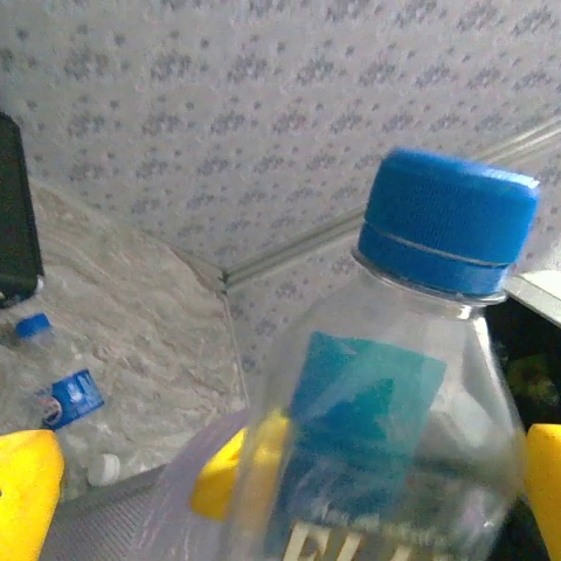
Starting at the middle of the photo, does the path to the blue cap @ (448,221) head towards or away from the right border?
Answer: Towards.
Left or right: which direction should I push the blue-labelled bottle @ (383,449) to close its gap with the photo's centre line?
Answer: Left.
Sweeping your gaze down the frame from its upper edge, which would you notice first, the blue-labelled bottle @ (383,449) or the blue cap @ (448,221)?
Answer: The blue cap.
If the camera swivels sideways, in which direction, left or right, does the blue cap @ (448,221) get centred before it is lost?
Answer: Right.
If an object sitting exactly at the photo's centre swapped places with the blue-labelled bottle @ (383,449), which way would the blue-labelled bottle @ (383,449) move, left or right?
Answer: Left.
